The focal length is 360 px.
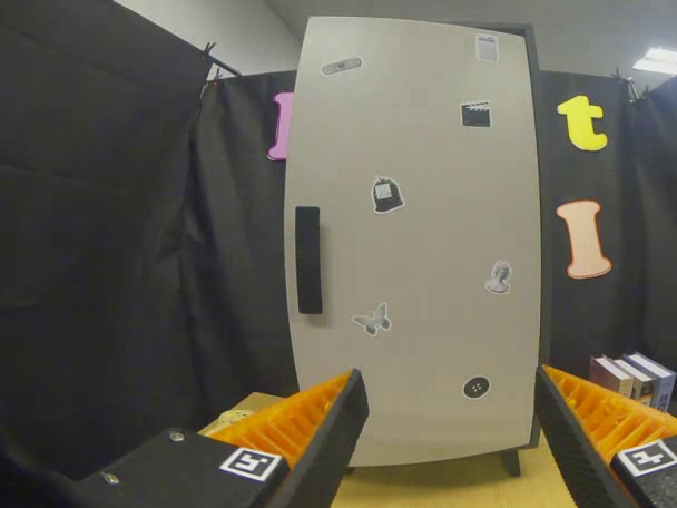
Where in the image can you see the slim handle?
(307, 260)

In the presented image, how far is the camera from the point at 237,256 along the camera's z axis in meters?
1.074

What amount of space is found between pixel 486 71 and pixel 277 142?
2.690 ft

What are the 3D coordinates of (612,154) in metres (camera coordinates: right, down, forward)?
(0.969, -0.410, 0.995)

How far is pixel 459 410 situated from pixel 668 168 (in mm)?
1156

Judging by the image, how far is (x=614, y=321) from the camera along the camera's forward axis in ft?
3.039

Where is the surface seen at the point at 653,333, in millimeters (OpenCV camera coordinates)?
(937, 328, 801)

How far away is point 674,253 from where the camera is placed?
762 mm

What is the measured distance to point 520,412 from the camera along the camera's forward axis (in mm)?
320

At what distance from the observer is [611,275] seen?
3.112ft

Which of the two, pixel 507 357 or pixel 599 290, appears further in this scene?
pixel 599 290

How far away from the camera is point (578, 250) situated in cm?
100.5

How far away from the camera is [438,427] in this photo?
0.331 meters

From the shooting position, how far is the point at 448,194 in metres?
0.330

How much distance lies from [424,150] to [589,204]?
1.014m

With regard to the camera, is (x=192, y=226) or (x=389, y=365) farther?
(x=192, y=226)

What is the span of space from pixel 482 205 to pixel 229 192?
91.5 cm

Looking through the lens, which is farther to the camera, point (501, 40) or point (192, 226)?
point (192, 226)
